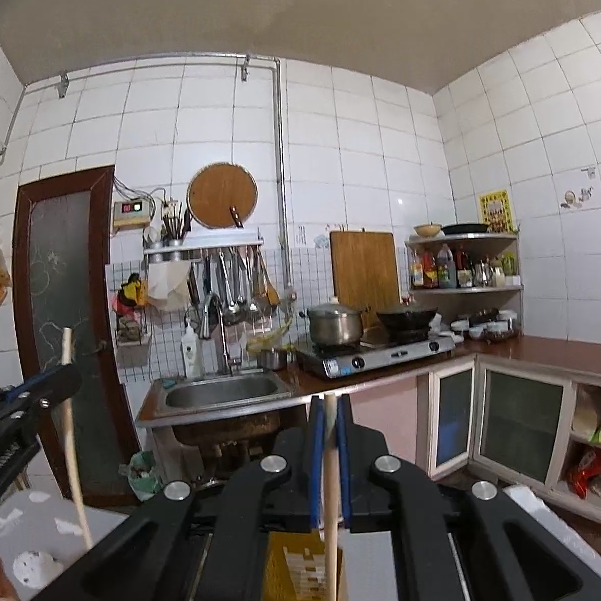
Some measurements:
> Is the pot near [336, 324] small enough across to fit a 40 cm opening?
Yes.
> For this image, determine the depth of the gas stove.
131 cm.
